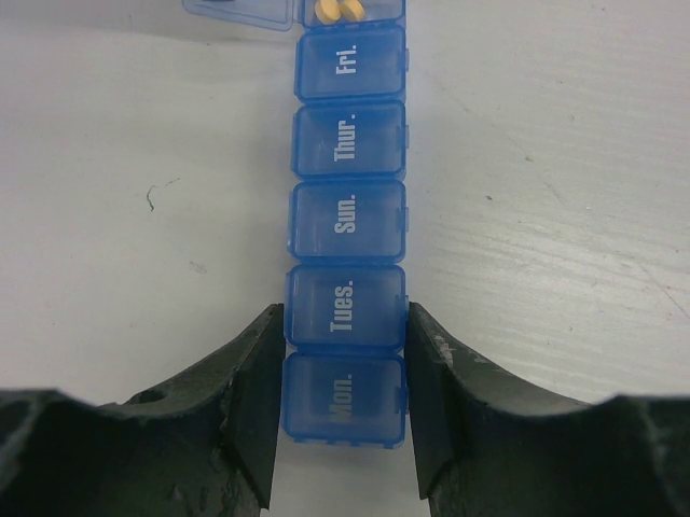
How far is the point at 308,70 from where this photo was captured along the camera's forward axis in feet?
0.503

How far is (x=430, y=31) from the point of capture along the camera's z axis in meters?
0.171

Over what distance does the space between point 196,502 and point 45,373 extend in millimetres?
149

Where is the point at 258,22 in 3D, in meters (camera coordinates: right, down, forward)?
(-0.041, -0.104, 0.184)

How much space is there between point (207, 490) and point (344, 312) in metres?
0.075

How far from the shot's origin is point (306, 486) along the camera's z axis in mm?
151

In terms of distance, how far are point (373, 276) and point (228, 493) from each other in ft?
0.256

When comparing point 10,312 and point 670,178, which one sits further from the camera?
point 10,312

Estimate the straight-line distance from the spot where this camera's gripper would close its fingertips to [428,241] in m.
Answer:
0.041

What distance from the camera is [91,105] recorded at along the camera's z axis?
0.191 metres

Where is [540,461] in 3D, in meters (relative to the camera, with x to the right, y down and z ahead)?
(0.022, 0.024, 0.049)

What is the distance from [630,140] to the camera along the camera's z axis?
6.02 inches

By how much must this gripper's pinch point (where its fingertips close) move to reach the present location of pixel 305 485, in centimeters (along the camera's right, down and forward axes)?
(-1.4, 6.3, 0.2)

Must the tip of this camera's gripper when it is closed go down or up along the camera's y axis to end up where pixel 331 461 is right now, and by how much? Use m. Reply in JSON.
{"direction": "down", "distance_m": 0.054}

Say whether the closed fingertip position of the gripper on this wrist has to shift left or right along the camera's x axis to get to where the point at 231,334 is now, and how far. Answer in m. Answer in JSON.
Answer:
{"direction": "left", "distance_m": 0.045}

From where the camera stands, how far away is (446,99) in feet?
0.543

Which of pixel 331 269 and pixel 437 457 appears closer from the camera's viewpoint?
pixel 437 457

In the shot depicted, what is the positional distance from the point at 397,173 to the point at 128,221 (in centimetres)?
11.7

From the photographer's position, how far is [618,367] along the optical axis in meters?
0.142

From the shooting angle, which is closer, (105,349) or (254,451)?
(254,451)

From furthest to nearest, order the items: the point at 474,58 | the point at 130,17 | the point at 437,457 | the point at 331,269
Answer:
the point at 130,17 → the point at 474,58 → the point at 331,269 → the point at 437,457

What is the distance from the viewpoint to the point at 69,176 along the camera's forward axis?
0.187 meters

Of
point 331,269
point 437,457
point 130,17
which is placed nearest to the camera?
point 437,457

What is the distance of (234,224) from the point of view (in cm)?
17.1

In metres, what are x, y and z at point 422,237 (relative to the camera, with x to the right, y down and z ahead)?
(0.026, -0.008, 0.159)

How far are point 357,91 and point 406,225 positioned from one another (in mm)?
51

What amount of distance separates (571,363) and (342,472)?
0.089 m
